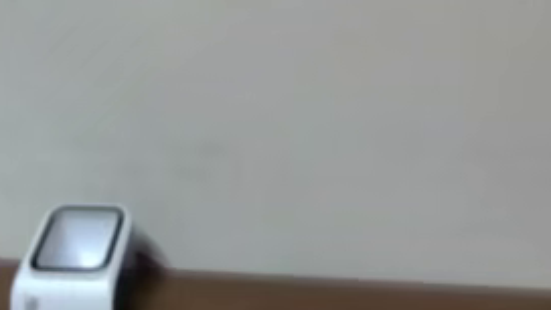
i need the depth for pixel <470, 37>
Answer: 23.4 inches
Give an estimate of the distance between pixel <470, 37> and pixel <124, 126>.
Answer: 13.7 inches
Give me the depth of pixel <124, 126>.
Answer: 26.2 inches
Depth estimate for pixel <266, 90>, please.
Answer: 25.0 inches
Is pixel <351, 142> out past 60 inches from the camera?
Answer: no
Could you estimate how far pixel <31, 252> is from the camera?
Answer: 23.8 inches
